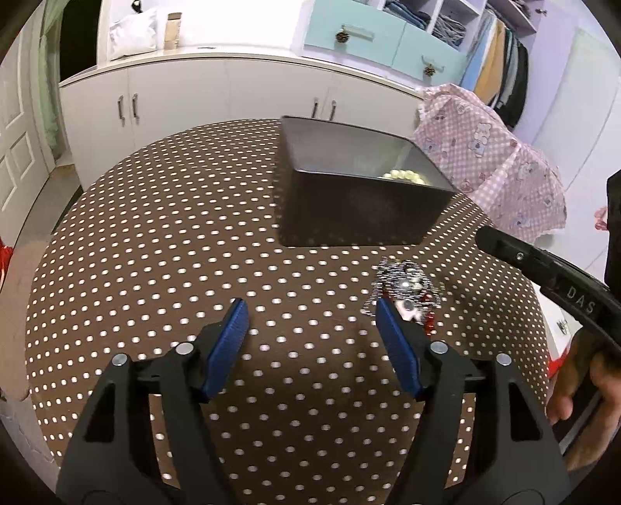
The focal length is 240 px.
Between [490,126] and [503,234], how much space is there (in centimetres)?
75.1

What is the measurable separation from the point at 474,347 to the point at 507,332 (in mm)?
62

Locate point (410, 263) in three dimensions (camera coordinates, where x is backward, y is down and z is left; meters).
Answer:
(-0.184, 0.018, -0.081)

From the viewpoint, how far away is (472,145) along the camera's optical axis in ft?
2.154

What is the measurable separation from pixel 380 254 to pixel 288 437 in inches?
6.14

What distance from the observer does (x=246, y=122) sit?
12.35 inches

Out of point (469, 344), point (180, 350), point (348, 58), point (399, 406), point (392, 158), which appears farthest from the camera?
point (348, 58)

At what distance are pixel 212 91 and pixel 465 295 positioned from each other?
873 millimetres

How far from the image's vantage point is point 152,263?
141 millimetres

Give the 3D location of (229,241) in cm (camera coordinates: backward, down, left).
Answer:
(-17.1, 0.1, 6.1)

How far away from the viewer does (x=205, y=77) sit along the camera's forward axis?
1.997 ft

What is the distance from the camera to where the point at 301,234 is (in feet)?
0.570

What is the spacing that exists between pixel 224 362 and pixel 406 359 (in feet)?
0.219

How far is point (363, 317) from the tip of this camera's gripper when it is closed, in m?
0.047

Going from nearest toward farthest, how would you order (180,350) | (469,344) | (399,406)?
1. (180,350)
2. (399,406)
3. (469,344)

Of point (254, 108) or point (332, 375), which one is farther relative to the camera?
point (254, 108)

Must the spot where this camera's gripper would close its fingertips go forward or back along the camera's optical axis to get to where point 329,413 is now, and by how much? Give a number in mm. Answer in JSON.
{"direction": "back", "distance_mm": 22}

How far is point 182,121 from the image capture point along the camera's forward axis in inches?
27.77

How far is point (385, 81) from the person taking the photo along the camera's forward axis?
0.724 metres

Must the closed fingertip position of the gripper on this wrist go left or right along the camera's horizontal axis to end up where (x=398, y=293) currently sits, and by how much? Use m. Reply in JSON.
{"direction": "right", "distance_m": 0.064}

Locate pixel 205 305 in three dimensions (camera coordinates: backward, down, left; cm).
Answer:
(-13.5, 4.0, 6.5)

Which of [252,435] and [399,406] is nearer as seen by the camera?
[252,435]

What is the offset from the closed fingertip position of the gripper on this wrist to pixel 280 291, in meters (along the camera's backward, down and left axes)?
(-0.024, -0.002, 0.020)

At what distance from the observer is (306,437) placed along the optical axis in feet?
0.314

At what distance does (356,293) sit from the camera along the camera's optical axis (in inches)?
6.56

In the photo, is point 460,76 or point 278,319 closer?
point 278,319

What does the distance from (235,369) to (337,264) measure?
0.105 meters
